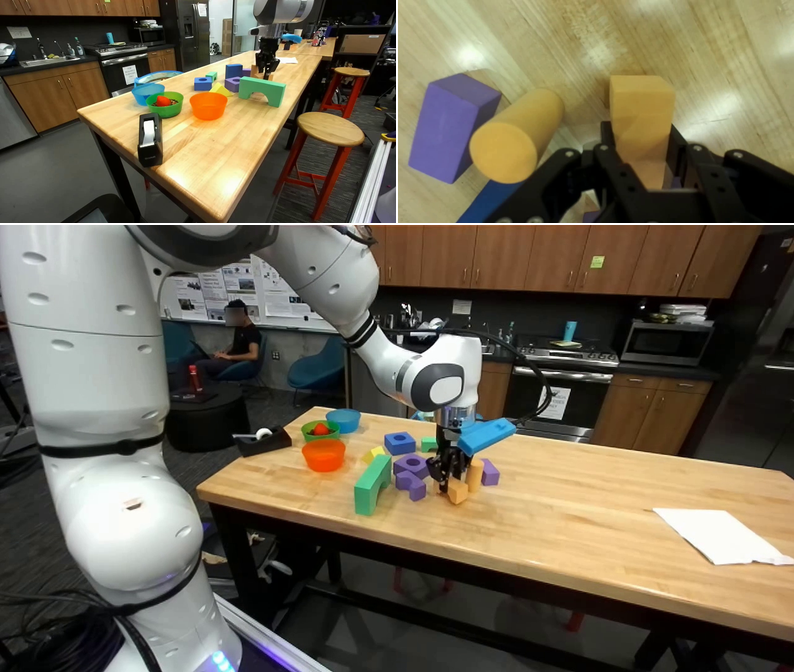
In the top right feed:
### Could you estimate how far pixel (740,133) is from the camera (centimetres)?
Approximately 19.4cm

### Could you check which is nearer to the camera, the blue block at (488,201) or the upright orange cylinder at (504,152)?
The upright orange cylinder

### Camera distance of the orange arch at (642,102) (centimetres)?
Approximately 13.8cm

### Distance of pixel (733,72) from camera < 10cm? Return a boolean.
False

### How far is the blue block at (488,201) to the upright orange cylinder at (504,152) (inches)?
Approximately 3.1in

